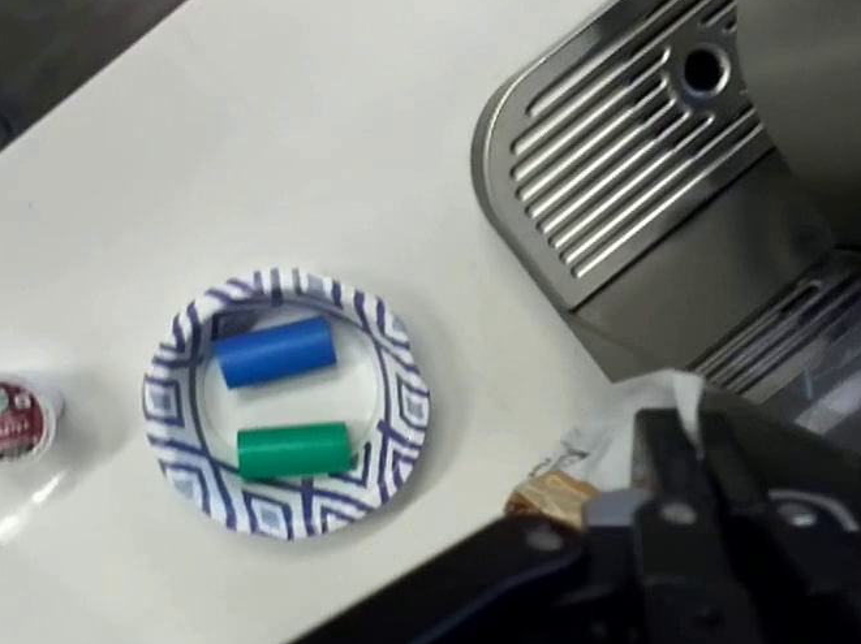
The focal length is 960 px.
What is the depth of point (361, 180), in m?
0.535
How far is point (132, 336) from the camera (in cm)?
52.5
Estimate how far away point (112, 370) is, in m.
0.527
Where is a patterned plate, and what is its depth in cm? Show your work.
Position in the image: (285, 509)
Edge pixels: (155, 453), (412, 355)
Apparent size = √((412 − 155)² + (453 − 355)²) = 275 px
Physical size ≈ 14.6 cm
Distance from the camera = focal length × physical size / apparent size = 960 × 14.6 / 275 = 51.0 cm
